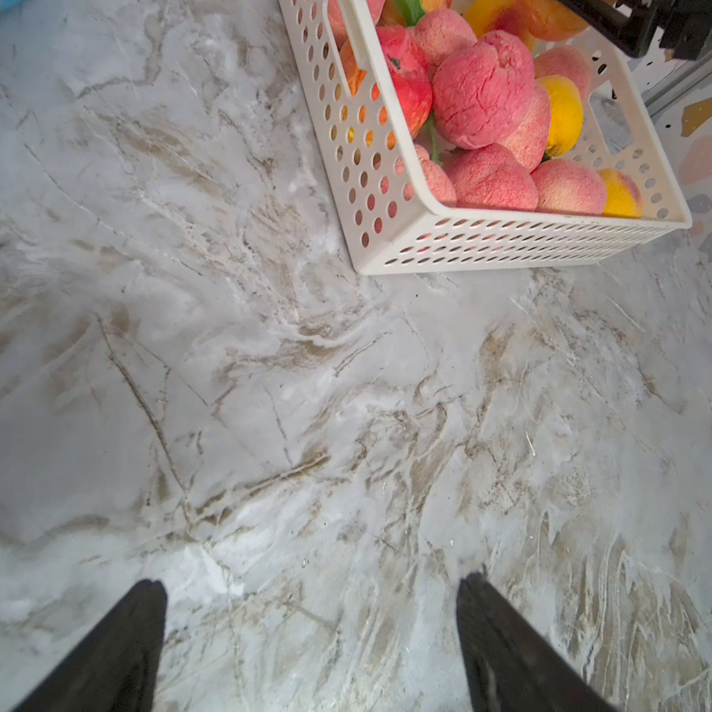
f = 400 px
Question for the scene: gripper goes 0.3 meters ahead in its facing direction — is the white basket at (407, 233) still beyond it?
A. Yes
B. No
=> B
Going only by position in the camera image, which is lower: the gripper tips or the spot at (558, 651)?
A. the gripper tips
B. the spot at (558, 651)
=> B
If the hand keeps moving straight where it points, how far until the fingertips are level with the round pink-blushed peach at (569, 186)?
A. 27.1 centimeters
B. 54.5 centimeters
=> A
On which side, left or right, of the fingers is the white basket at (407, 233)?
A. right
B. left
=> A
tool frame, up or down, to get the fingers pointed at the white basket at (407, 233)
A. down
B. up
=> B
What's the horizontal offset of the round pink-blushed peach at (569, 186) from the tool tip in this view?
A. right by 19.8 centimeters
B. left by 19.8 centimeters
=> A
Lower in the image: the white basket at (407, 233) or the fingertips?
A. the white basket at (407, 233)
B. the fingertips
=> B
